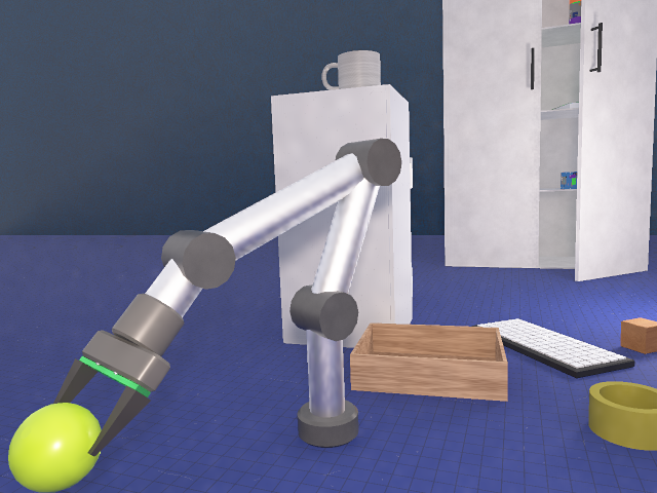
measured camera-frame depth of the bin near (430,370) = 787 millimeters.
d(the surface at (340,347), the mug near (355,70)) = 623 millimeters.
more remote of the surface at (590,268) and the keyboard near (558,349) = The surface at (590,268).
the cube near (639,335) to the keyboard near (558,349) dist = 161 millimeters.
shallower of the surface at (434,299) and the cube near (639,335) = The cube near (639,335).
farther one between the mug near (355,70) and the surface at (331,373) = The mug near (355,70).
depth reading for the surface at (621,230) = 1655 millimeters.
